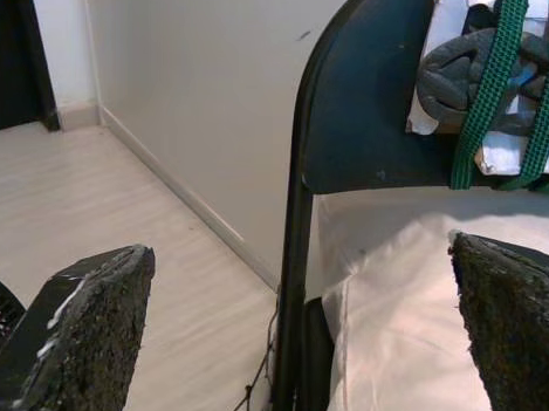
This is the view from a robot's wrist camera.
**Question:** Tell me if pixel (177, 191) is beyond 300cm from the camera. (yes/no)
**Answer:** no

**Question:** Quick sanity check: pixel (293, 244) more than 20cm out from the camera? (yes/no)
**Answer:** yes

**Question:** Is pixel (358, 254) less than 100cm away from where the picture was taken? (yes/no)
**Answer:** yes

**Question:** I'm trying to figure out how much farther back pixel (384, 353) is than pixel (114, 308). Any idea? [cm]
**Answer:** 23.6cm

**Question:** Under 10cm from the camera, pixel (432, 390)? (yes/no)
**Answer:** no

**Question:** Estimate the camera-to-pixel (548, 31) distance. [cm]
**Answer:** 31.2cm

